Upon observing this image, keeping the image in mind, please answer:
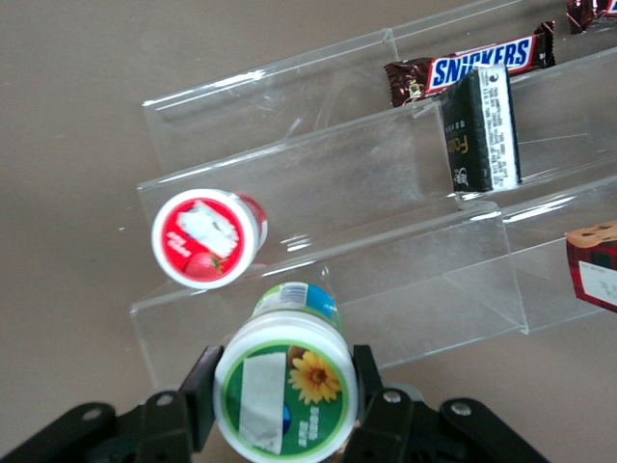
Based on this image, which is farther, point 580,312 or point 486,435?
point 580,312

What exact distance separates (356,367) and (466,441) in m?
0.047

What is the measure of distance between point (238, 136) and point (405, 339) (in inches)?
9.57

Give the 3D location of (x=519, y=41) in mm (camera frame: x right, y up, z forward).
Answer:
(170, 157, 304)

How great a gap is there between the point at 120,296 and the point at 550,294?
0.372m

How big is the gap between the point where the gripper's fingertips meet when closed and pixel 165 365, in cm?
11.4

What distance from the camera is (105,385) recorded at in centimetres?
38.1

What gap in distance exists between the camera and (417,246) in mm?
225

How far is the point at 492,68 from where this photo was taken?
21.6 centimetres

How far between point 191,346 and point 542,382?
1.179ft

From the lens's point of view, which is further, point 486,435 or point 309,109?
point 309,109

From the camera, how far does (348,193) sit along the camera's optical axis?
36.0 cm

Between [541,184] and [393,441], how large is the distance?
1.097ft

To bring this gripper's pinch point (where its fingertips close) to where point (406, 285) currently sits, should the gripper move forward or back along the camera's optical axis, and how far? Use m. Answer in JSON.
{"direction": "forward", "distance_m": 0.071}

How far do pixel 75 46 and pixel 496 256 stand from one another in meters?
0.410

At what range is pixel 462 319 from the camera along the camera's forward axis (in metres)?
0.227

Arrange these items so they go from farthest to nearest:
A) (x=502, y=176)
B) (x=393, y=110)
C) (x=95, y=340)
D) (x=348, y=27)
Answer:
(x=95, y=340) > (x=348, y=27) > (x=393, y=110) > (x=502, y=176)

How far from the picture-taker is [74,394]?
1.253 feet

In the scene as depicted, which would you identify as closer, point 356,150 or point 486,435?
point 486,435

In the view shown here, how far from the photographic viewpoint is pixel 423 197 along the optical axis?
357 mm

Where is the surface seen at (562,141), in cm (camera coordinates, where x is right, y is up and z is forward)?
(23.4, 8.5, 34.6)

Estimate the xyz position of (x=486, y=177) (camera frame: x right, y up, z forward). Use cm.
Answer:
(10.5, 3.3, 22.5)

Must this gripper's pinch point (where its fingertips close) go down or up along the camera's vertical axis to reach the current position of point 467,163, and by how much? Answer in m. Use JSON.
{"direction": "up", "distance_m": 0.097}

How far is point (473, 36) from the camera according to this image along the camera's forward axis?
1.157 feet

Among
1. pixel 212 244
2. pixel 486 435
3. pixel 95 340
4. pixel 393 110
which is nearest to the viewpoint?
pixel 486 435

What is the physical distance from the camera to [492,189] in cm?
22.6

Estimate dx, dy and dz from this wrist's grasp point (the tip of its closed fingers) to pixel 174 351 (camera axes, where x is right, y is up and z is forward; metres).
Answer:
(-0.075, -0.020, 0.073)
